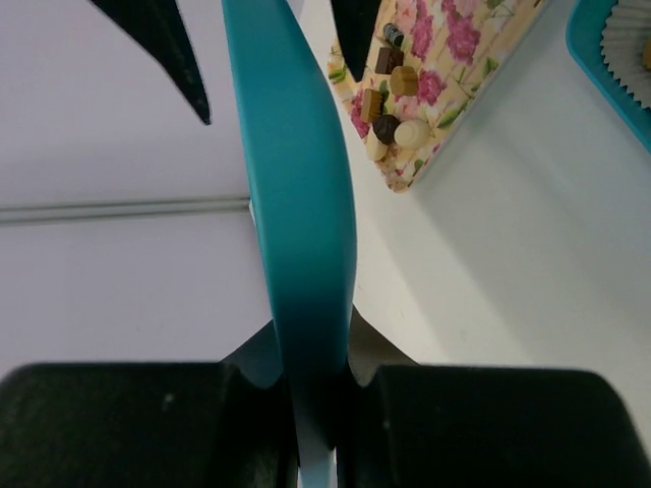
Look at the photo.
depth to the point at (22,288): 0.64 m
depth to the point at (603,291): 0.24 m
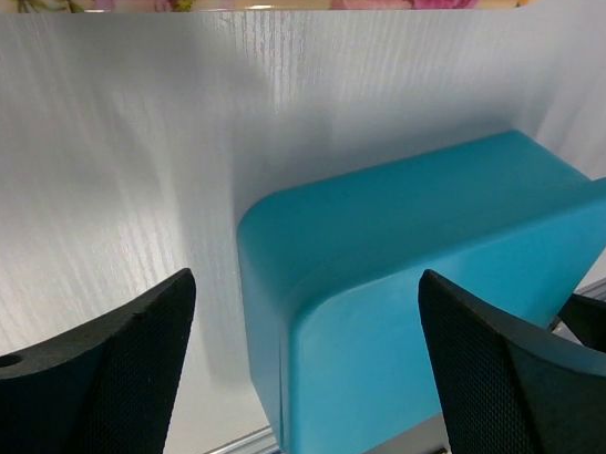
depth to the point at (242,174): 0.18 m
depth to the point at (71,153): 0.14 m
